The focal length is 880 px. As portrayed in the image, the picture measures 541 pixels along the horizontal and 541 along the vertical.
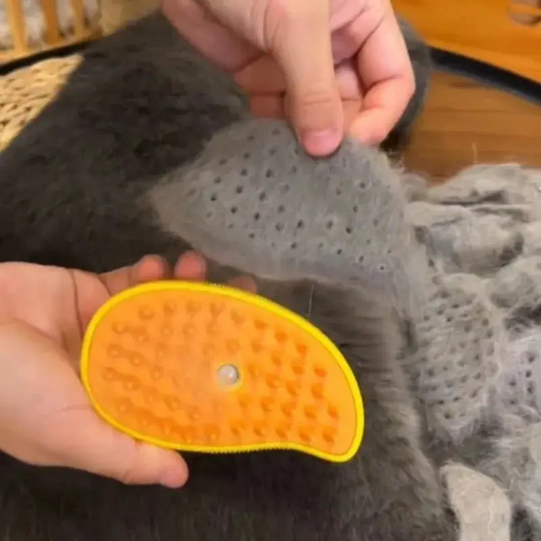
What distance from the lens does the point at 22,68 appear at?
0.69 metres

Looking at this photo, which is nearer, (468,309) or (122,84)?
(468,309)

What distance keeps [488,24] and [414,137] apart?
154 millimetres

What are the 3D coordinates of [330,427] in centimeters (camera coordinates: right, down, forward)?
(3, 7, 40)

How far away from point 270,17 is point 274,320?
171mm

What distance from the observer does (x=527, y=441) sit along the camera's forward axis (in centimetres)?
47

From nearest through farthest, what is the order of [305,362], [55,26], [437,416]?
[305,362], [437,416], [55,26]

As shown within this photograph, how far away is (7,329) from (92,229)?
13 cm

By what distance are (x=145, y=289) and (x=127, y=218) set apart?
16 centimetres

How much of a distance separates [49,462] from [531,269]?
0.30 meters

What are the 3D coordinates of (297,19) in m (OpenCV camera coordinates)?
(0.01, -0.13, 0.45)

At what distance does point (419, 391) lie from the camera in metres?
0.49

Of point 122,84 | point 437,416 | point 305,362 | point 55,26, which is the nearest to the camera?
point 305,362

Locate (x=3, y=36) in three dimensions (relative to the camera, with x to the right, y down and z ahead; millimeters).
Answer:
(-219, -193, 721)

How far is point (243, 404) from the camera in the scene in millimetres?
403

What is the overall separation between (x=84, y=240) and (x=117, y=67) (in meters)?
0.14

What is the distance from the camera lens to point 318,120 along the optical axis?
45cm

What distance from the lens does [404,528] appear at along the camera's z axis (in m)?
0.43

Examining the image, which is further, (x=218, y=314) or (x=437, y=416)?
(x=437, y=416)

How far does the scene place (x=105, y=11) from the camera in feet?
2.40

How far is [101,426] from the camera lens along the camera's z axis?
0.41m

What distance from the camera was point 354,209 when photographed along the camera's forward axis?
45 centimetres

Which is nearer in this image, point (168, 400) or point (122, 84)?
point (168, 400)
